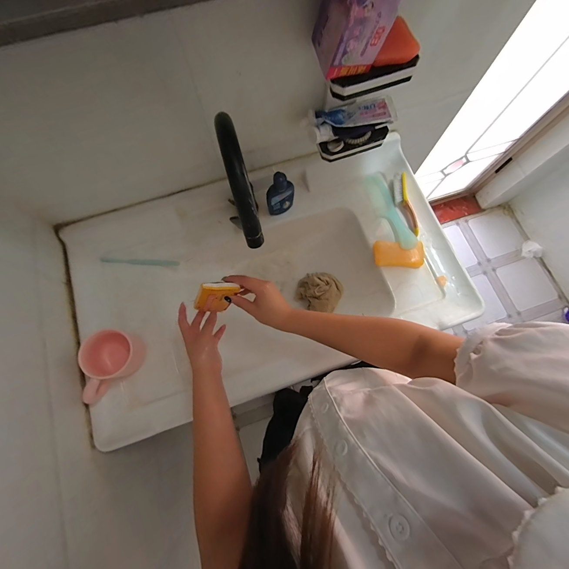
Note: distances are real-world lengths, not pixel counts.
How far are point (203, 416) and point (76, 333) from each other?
1.119 ft

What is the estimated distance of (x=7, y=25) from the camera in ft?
0.71

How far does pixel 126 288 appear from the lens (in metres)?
0.60

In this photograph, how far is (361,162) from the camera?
66.7 cm

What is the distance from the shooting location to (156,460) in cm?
67.6

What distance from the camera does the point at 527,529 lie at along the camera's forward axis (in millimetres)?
110

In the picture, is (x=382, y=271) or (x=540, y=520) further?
(x=382, y=271)

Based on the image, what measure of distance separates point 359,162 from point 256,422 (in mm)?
1161

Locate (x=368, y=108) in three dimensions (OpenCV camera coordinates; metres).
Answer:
(0.158, -0.330, 0.510)

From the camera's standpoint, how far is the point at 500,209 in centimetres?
160.6

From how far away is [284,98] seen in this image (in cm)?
46.9

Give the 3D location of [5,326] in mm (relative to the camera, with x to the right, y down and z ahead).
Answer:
(-423, 63, 411)

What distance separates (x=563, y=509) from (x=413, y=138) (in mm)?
772

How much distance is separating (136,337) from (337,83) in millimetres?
570

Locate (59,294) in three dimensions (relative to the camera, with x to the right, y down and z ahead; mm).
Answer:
(-442, 20, 534)

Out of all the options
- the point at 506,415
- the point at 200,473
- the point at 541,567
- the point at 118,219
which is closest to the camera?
the point at 541,567

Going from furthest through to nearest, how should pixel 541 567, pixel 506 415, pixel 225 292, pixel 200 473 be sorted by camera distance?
pixel 225 292 → pixel 200 473 → pixel 506 415 → pixel 541 567

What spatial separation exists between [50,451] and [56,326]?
206 millimetres

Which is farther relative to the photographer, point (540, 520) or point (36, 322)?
point (36, 322)

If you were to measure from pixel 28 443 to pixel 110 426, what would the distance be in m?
0.13

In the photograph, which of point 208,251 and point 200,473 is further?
point 208,251

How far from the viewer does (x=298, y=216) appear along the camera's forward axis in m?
0.69

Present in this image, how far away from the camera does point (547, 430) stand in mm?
161
